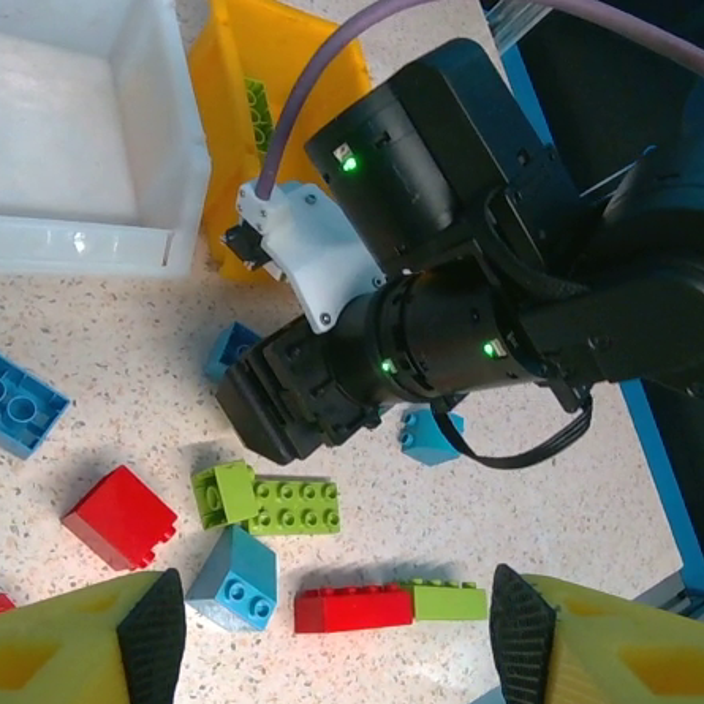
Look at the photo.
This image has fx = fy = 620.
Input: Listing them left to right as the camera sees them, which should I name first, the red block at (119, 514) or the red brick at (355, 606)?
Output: the red block
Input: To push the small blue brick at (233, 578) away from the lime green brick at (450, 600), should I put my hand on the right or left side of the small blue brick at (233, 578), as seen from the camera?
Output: right
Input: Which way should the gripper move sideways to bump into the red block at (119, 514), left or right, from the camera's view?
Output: left
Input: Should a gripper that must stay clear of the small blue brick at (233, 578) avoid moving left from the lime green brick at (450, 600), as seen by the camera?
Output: yes
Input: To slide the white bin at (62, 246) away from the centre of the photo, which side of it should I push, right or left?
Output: right
